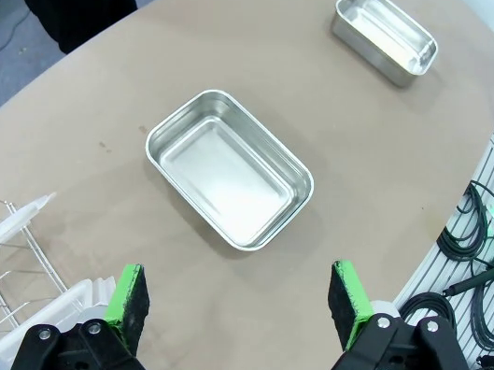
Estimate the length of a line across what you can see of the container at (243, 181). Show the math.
Actual size: about 12.8 cm
Edges: (192, 204), (266, 130)
Apparent size = sqrt((266 - 192)^2 + (204 - 130)^2) = 105 px
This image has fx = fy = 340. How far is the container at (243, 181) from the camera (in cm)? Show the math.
Distance from the camera = focal length * actual size / apparent size = 340 * 12.8 / 105 = 41.4 cm
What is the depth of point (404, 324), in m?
0.09
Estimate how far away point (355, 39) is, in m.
0.49
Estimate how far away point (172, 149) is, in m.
0.44
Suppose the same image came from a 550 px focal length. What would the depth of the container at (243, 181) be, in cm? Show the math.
Distance from the camera = focal length * actual size / apparent size = 550 * 12.8 / 105 = 67.0 cm
